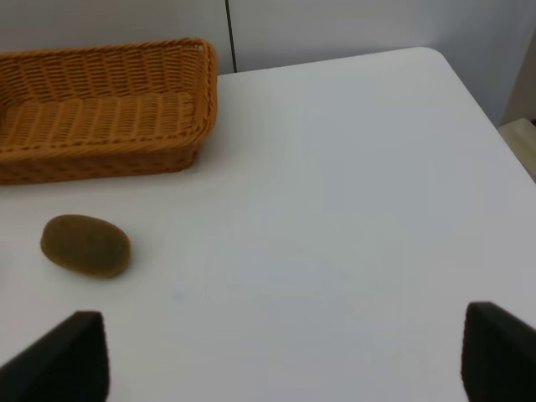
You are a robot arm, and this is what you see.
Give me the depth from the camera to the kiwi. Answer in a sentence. Judging by eye, the kiwi is 43.0 cm from the camera.
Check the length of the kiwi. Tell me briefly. At full length, the kiwi measures close to 7.5 cm.
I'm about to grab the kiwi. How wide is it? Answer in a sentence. Side to side, the width of the kiwi is about 4.8 cm.
